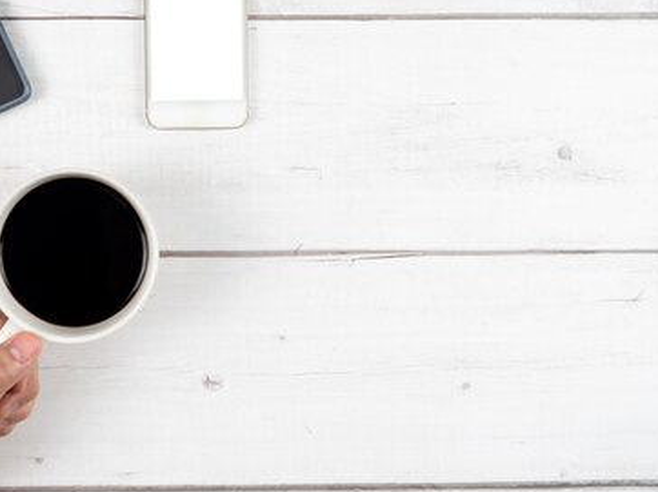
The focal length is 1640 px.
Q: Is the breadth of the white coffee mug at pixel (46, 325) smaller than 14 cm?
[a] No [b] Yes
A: [b]
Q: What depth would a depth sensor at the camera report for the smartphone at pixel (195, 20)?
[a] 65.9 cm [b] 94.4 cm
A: [b]
